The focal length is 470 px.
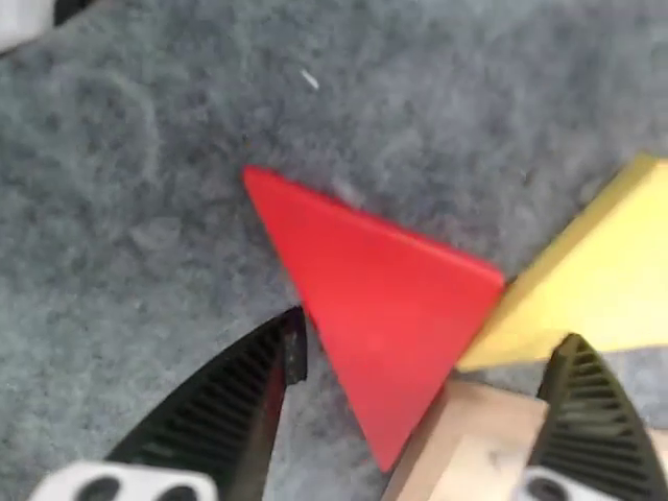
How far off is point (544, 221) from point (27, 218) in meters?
0.127

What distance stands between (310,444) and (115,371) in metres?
0.061

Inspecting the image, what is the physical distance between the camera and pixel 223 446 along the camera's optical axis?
8.3 centimetres

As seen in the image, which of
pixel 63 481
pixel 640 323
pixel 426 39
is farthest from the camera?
pixel 640 323

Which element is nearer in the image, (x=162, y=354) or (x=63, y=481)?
(x=63, y=481)

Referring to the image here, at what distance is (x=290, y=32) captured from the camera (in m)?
0.101

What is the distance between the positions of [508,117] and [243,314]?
0.273 ft

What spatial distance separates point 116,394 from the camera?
13.4 cm

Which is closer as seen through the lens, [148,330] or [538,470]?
[538,470]

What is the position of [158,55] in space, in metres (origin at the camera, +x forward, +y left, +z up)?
(0.101, 0.040, 0.042)

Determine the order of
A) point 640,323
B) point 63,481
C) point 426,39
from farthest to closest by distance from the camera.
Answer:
point 640,323 > point 426,39 > point 63,481

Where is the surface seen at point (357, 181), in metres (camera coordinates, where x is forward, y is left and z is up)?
(0.115, -0.003, 0.017)

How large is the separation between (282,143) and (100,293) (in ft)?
0.201

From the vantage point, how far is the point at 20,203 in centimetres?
11.0

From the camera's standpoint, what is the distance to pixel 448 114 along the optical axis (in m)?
0.110

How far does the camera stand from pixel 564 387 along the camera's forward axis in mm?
98

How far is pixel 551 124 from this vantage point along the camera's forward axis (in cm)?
11.3

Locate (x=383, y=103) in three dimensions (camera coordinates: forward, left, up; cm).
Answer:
(10.8, -0.9, 3.4)

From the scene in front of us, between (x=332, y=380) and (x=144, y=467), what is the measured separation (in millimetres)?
68

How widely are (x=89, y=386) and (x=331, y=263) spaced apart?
7.8 centimetres

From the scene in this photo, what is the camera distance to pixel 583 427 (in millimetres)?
87

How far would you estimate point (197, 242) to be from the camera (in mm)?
118

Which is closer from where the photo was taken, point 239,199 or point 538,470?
point 538,470
